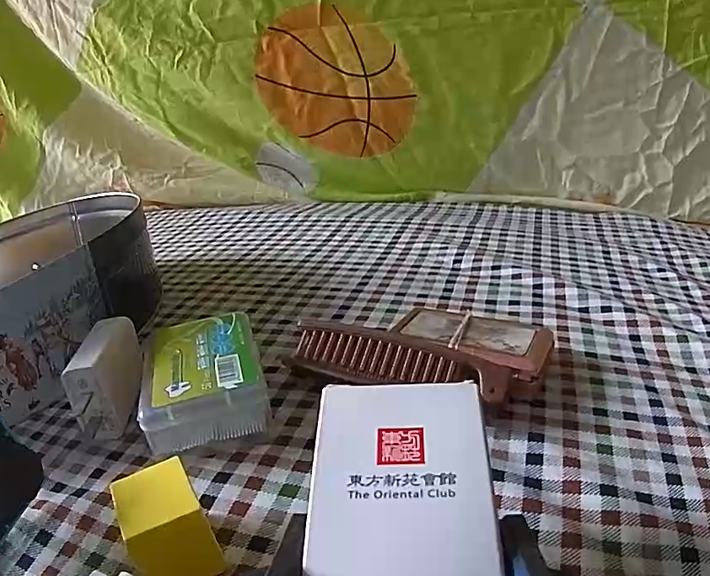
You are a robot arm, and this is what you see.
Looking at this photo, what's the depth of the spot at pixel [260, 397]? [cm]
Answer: Looking through the camera, the spot at pixel [260, 397] is about 18.8 centimeters away.
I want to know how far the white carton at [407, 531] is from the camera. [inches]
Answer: Along the camera's viewing axis, the white carton at [407, 531] is 3.7 inches out.
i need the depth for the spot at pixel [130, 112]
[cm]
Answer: Looking through the camera, the spot at pixel [130, 112] is about 53.3 centimeters away.
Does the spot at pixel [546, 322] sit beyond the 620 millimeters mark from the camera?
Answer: No.
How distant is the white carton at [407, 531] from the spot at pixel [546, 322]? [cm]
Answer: From the spot at pixel [546, 322] to the white carton at [407, 531] it is 20.3 centimeters.
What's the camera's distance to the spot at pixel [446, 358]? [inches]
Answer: The depth of the spot at pixel [446, 358] is 7.9 inches.
